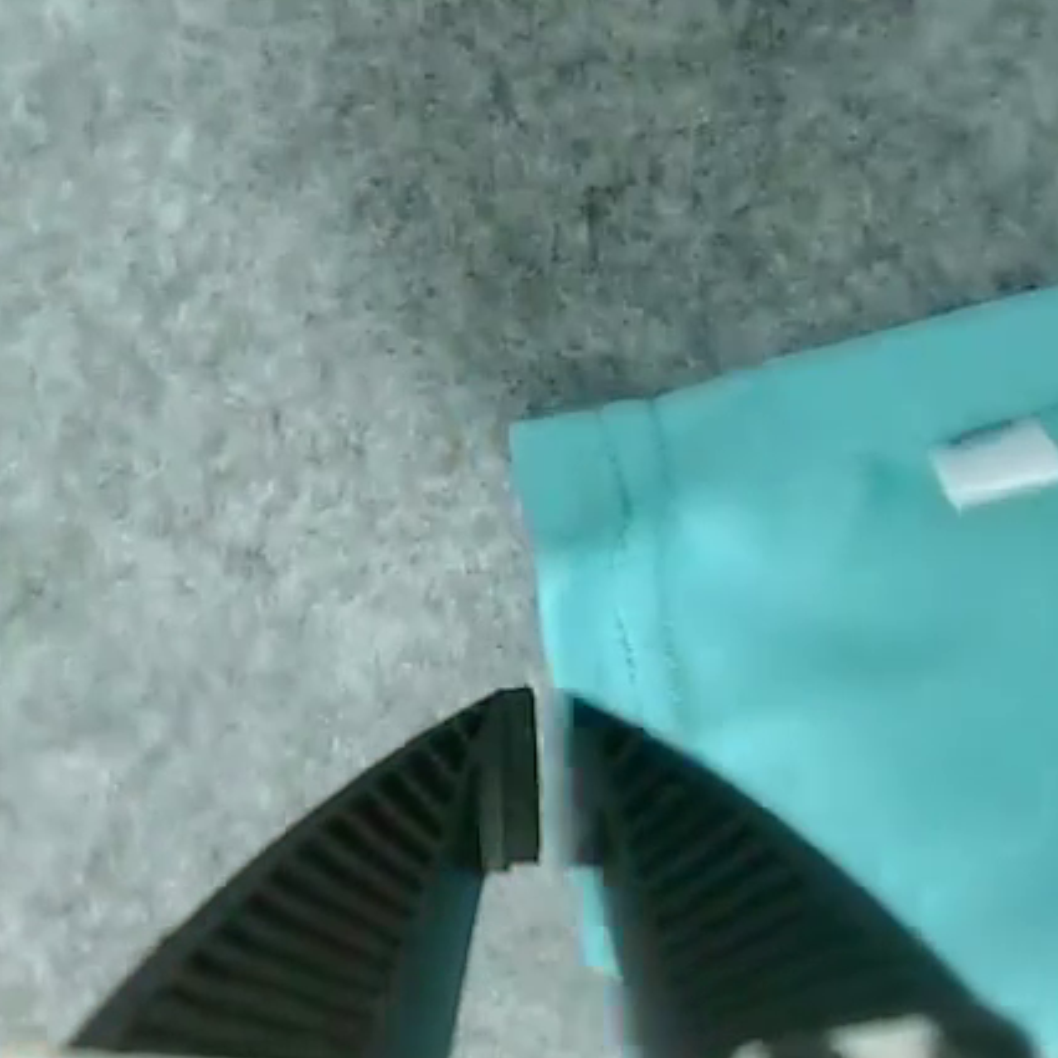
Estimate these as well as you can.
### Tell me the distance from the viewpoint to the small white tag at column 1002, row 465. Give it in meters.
0.141 meters

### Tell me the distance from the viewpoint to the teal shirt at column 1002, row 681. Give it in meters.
0.147 meters

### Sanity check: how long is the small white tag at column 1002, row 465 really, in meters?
0.015 meters

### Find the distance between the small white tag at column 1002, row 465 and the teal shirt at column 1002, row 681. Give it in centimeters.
2.9 centimeters

